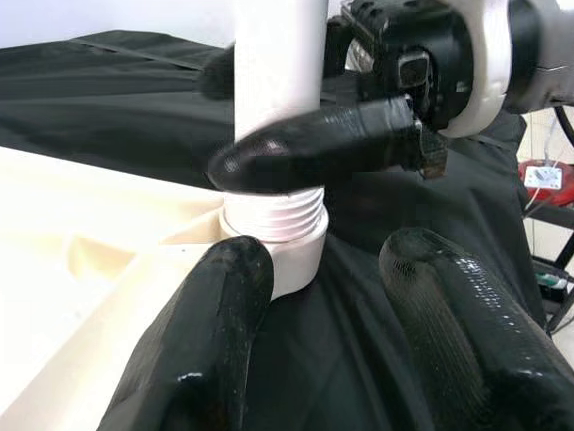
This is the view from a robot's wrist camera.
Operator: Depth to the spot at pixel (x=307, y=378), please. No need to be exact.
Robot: 19 centimeters
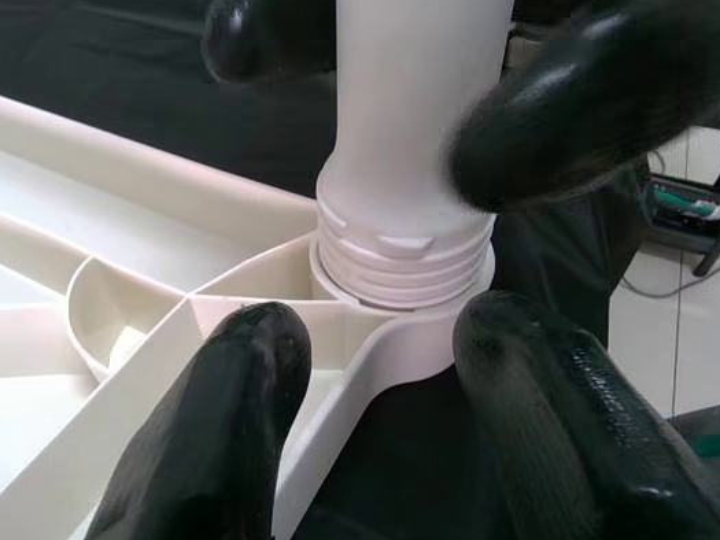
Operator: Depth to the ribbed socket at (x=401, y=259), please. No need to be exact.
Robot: 16 centimeters
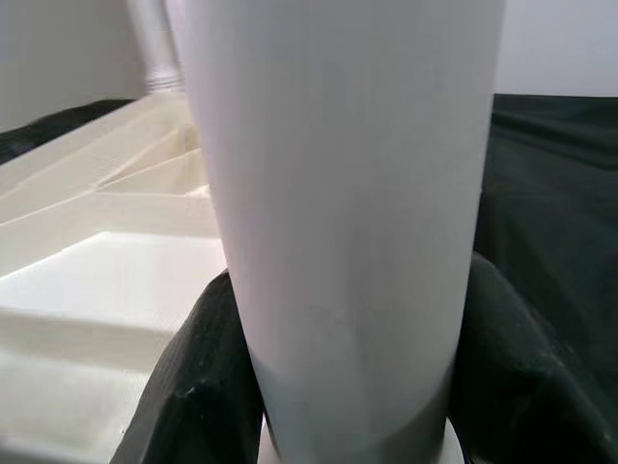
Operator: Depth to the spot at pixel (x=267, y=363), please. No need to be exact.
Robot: 6 centimeters
